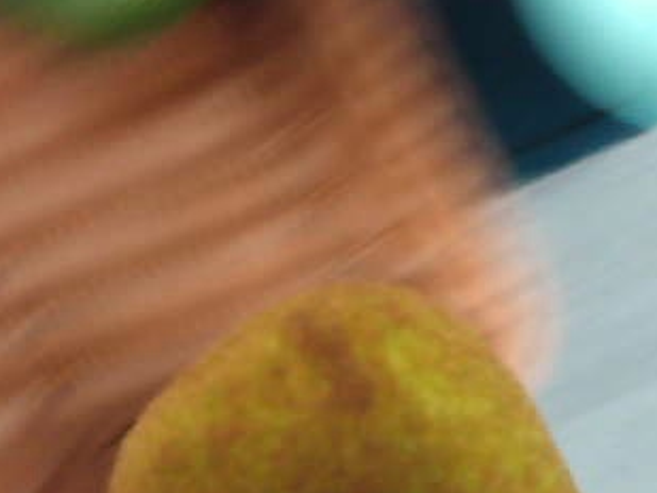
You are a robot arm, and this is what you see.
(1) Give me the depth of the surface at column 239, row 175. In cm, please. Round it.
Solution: Estimated at 33 cm.
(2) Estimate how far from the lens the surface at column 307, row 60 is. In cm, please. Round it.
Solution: The camera is 31 cm from the surface at column 307, row 60.
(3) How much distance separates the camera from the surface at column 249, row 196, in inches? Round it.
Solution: 13 in from the camera.
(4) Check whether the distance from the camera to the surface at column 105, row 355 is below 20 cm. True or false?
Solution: false
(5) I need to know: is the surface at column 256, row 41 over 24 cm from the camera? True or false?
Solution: true
